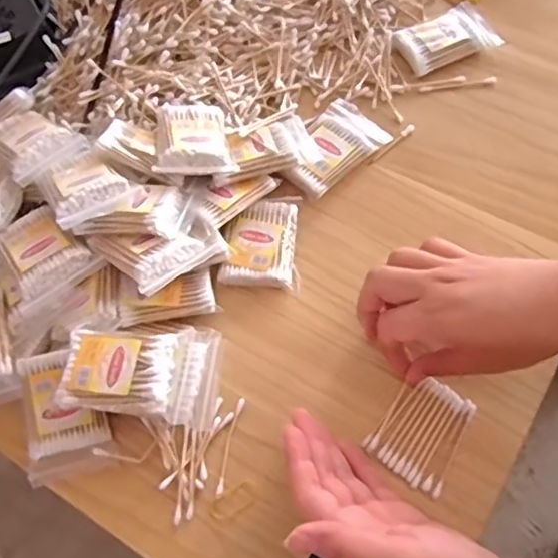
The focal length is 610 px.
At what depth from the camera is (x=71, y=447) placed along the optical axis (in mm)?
456

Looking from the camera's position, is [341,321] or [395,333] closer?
[395,333]

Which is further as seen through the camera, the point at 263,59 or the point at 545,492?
the point at 545,492

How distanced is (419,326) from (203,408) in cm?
16.6

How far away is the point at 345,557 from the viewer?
1.092 ft

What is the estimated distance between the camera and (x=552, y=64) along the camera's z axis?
0.572 m

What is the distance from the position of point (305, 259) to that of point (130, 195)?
0.484 ft

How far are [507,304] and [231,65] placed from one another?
0.349 m

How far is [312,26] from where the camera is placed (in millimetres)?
597

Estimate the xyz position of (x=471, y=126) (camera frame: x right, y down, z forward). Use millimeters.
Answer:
(178, -140, 551)

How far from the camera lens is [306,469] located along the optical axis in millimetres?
399

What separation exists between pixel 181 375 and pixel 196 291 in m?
0.072

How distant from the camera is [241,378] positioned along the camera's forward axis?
474 mm

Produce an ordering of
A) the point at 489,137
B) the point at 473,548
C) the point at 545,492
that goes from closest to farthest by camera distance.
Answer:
the point at 473,548 → the point at 489,137 → the point at 545,492

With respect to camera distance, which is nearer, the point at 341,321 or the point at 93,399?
the point at 93,399

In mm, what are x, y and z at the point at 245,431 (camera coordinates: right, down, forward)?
(-23, 111, 458)

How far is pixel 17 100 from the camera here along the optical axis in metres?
0.535

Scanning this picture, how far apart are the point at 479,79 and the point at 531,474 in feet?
2.031

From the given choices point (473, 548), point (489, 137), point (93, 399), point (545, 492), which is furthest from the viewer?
point (545, 492)

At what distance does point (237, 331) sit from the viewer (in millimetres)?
490

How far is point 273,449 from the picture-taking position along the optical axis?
45.1cm

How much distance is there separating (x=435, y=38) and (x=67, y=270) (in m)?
0.390

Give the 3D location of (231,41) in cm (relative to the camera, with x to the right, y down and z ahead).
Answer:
(-4.4, -22.6, 58.0)
